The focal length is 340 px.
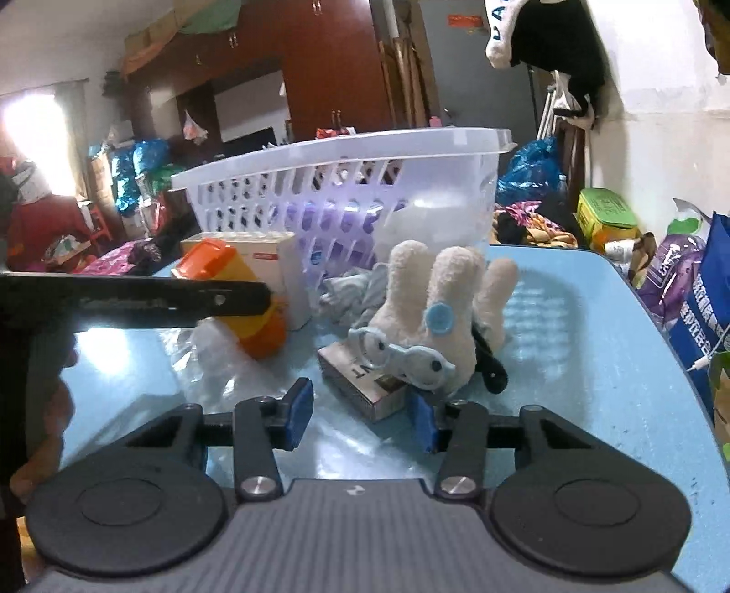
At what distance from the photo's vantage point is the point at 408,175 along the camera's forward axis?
0.176 meters

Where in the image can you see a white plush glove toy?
[438, 319]

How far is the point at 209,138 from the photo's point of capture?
272.6cm

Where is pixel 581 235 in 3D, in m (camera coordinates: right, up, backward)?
(0.707, 0.224, -0.916)

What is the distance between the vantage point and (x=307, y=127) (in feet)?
7.278

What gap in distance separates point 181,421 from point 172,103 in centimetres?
340.5

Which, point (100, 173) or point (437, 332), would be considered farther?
point (100, 173)

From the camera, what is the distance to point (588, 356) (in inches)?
6.75

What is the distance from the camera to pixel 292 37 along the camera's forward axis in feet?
6.177

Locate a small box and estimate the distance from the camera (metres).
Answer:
(361, 383), 0.156 metres

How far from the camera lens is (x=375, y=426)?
0.152 m

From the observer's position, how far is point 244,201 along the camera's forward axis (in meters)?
0.236

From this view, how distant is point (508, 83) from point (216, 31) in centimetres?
236.7

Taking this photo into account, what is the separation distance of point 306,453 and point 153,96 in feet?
11.874

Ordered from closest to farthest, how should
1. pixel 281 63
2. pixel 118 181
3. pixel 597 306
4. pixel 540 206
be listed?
1. pixel 597 306
2. pixel 540 206
3. pixel 281 63
4. pixel 118 181

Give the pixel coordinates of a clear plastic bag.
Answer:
(205, 351)

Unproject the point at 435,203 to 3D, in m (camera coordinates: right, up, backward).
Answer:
(0.042, 0.058, -0.185)

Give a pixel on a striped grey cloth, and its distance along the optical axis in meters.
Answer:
[356,292], 0.196 meters

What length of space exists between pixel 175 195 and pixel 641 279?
3.164m

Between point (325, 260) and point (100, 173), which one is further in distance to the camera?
point (100, 173)

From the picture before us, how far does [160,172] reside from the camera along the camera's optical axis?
2.453 m
